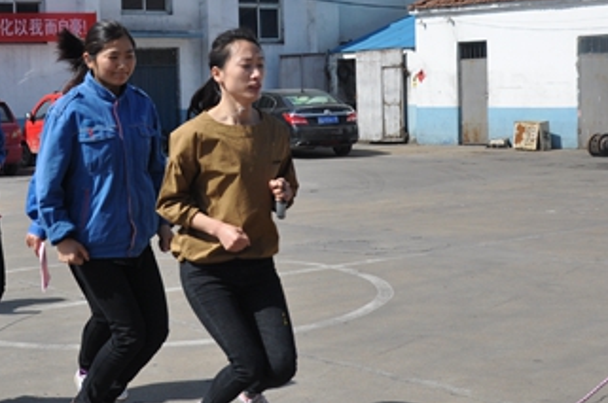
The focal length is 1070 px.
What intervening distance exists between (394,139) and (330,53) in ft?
12.0

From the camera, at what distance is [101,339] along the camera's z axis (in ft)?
17.0

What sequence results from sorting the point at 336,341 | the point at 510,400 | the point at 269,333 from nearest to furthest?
the point at 269,333
the point at 510,400
the point at 336,341

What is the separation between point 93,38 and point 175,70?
26.3 m

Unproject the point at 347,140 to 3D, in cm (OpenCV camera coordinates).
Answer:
(102, -143, 2536)

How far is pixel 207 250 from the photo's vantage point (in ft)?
14.6

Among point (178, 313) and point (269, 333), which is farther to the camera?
point (178, 313)

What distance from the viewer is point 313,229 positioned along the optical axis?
41.6 feet

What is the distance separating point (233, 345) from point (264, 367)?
16 centimetres

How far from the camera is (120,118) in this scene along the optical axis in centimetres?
477

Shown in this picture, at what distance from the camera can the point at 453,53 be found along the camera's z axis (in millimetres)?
28332

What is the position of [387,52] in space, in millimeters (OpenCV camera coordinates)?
(2306, -4166, 29921)

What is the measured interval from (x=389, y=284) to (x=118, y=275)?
4548 mm

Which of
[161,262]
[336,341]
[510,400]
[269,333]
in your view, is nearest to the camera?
[269,333]

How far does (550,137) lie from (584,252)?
16.2 m

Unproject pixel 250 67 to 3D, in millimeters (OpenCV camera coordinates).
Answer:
(-224, -568, 4497)

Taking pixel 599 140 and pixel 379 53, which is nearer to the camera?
pixel 599 140

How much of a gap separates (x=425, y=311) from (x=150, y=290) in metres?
3.47

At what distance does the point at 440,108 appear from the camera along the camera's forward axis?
28793 millimetres

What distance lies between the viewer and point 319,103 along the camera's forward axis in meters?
25.8

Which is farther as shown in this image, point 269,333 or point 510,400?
point 510,400

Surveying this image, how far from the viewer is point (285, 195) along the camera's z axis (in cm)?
451

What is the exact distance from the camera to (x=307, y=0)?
32.8 meters
